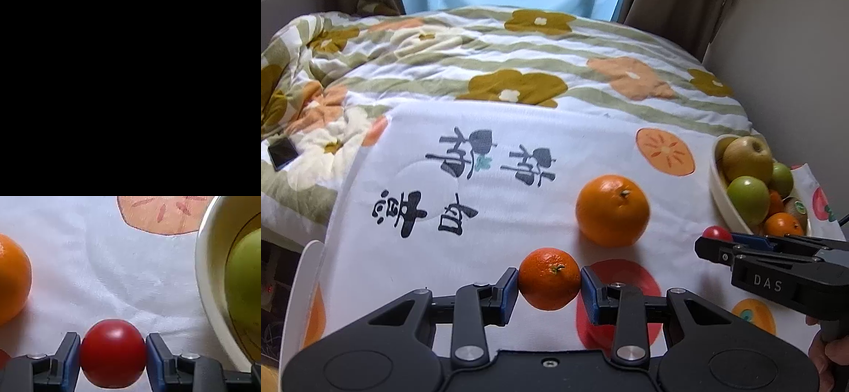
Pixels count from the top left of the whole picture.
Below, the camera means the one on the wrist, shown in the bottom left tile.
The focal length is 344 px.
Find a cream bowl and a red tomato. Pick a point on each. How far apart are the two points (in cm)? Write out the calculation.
Cream bowl: at (212, 234), depth ≈ 19.1 cm
Red tomato: at (113, 359), depth ≈ 12.7 cm
Difference in the image plane ≈ 7.8 cm
Depth difference = 19.1 - 12.7 = 6.4 cm
Straight-line distance = sqrt(difference in the image plane^2 + depth difference^2) = sqrt(7.8^2 + 6.4^2) = 10.1 cm
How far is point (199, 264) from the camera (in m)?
0.178
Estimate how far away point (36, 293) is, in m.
0.223
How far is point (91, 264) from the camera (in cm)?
23.2
